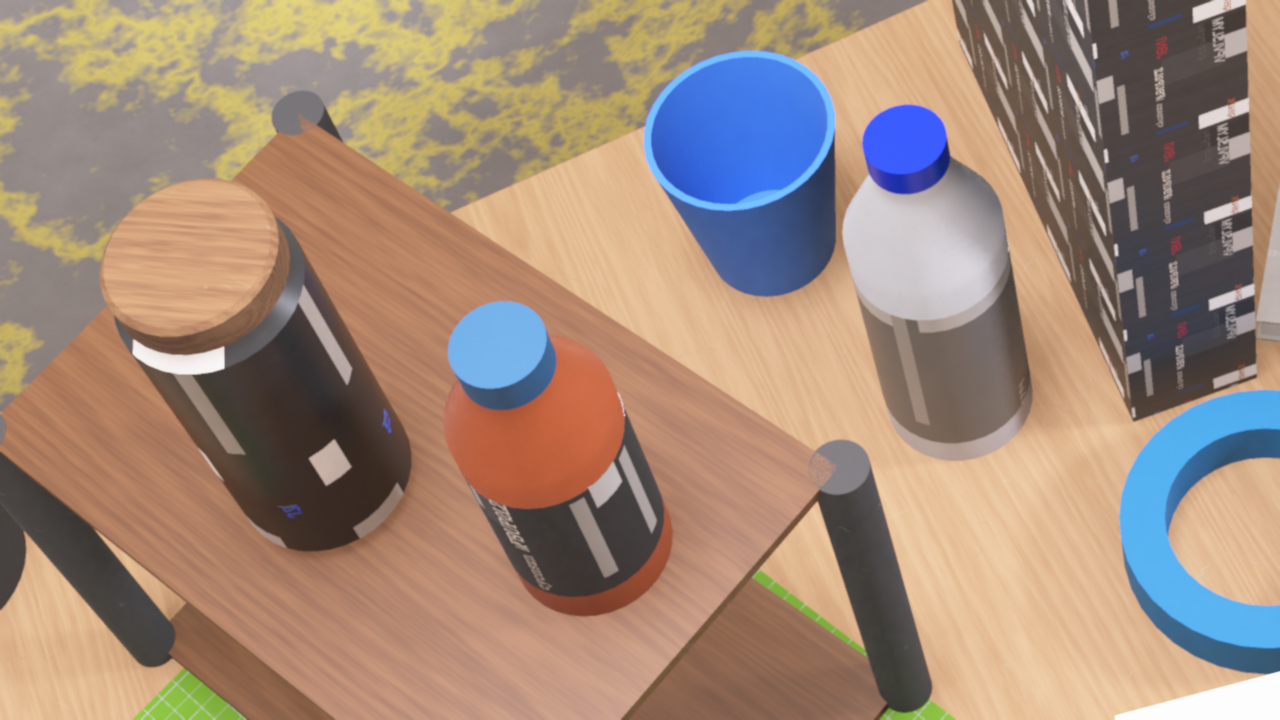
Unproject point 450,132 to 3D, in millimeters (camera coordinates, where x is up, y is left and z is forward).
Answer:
(125, 105, 1509)

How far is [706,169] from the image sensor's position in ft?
3.830

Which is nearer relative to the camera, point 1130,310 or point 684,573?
point 684,573

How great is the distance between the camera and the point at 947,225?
988mm

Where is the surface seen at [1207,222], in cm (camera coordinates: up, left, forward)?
(5.0, -20.7, 99.6)

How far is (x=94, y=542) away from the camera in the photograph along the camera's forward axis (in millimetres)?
1060

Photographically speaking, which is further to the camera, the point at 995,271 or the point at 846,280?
the point at 846,280

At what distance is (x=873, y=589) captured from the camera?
0.967 metres

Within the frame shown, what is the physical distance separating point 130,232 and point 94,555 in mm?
260

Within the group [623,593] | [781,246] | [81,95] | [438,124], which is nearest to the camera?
[623,593]

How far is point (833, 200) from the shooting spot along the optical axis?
1.140m

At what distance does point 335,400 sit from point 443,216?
0.144 metres

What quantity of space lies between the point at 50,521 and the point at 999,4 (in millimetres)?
413

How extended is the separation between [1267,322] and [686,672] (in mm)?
272

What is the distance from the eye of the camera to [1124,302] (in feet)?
3.364

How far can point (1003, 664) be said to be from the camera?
3.479 ft

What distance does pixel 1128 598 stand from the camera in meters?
1.064
